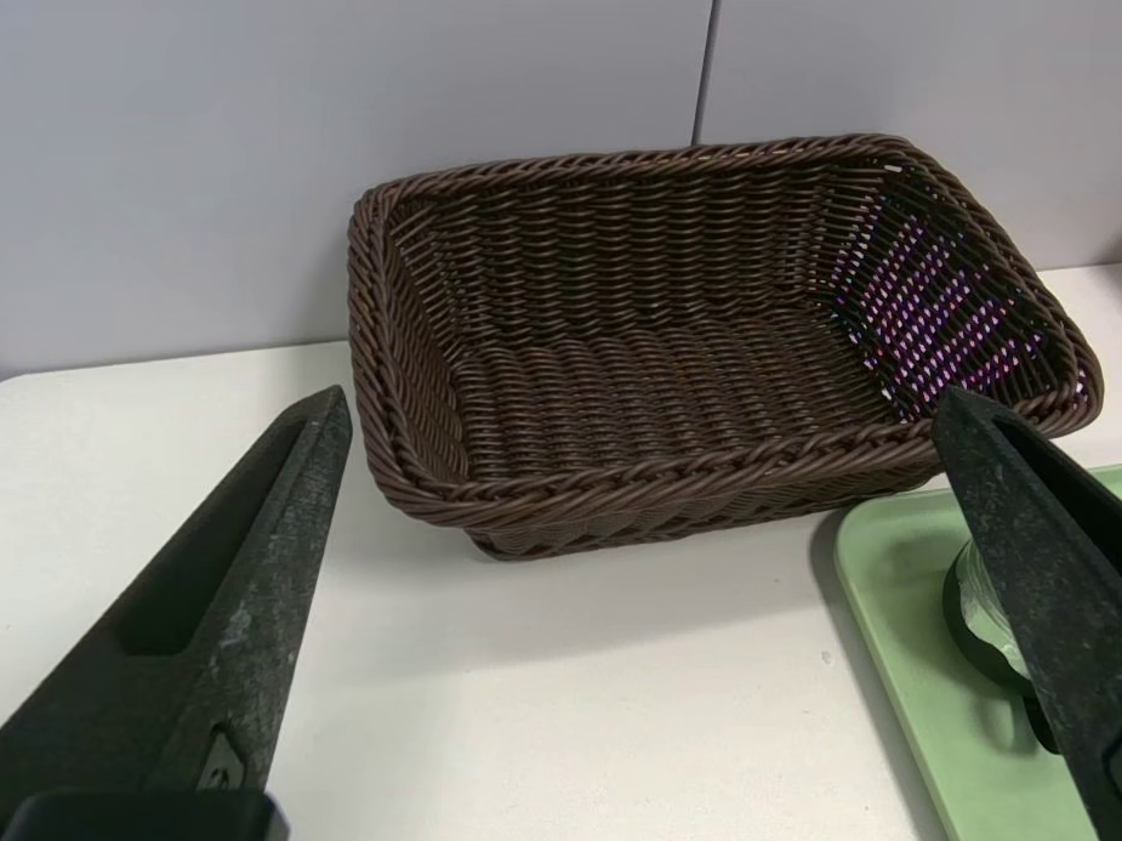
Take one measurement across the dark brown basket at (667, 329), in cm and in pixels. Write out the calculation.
Physical span ≈ 29.9 cm
Opposite edges: (355, 381), (1044, 289)
Span in the image = √((1044 - 355)² + (381 - 289)²) = 695 px
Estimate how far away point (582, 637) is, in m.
0.343
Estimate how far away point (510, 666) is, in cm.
33.5
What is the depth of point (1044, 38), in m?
0.387
